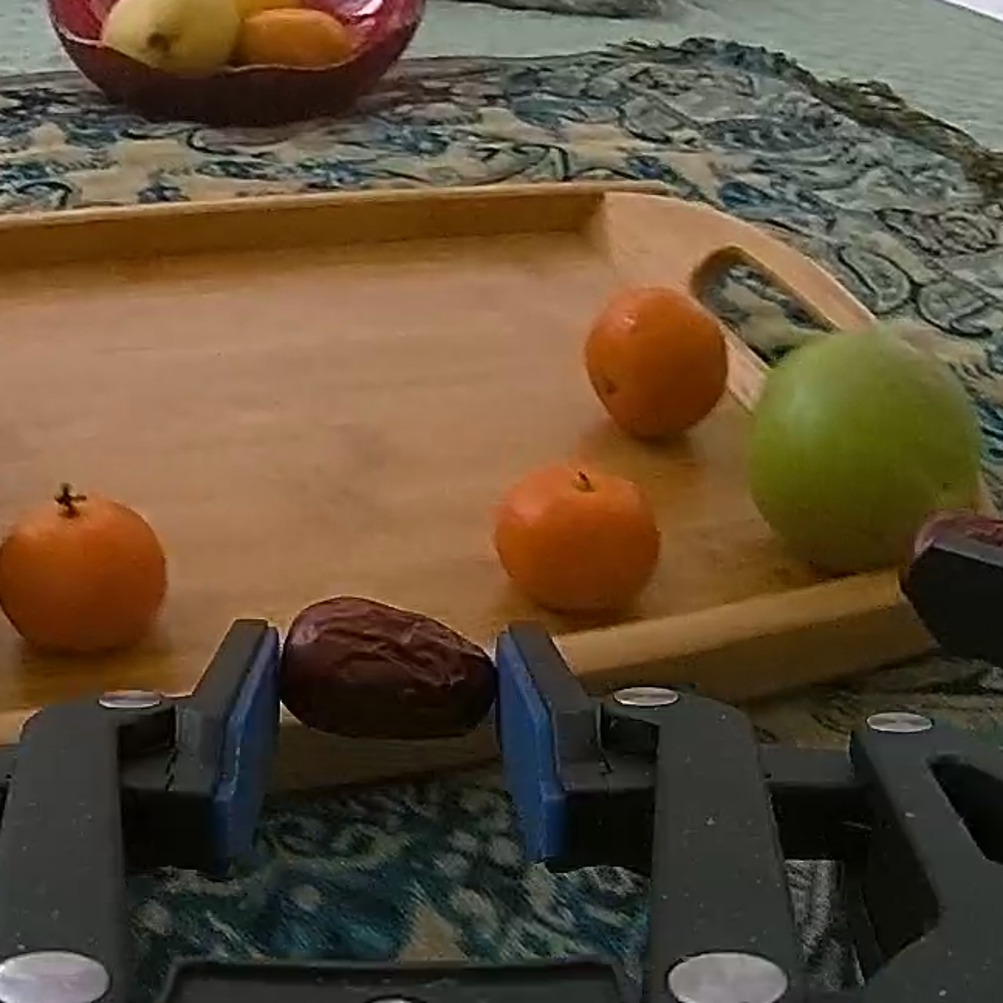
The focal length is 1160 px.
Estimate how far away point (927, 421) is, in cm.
23.4
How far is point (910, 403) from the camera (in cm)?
23.5
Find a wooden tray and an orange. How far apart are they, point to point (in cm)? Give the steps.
Wooden tray: at (319, 387), depth ≈ 32.9 cm
Orange: at (653, 352), depth ≈ 29.7 cm
Offset in the image plane ≈ 8.9 cm
Depth offset = 32.9 - 29.7 = 3.2 cm
Straight-line distance = √(offset in the image plane² + depth offset²) = √(8.9² + 3.2²) = 9.5 cm
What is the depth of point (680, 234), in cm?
39.4
